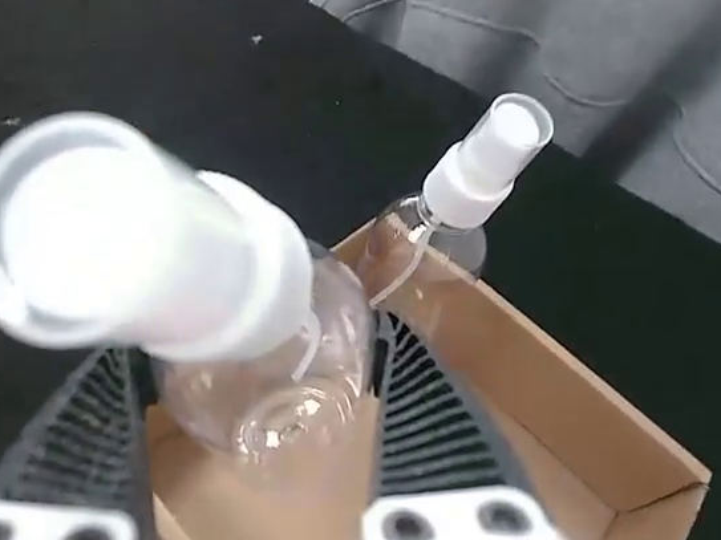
1. If the spray-top tube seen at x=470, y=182 and the bottle seen at x=98, y=243 were towed in a line straight toward the camera, would the bottle seen at x=98, y=243 be in front?
yes
2. If the bottle seen at x=98, y=243 and the spray-top tube were packed into a tray keeping their left-to-right order from the photo, which end would the spray-top tube go in, left or right?
right
3. If a torch held at the camera lights two identical objects, which ends up lit more strongly, the bottle seen at x=98, y=243 or the spray-top tube?
the bottle
4. Would it be wrong to deny that the spray-top tube is to the left of the bottle seen at x=98, y=243, from the camera's perspective?
no
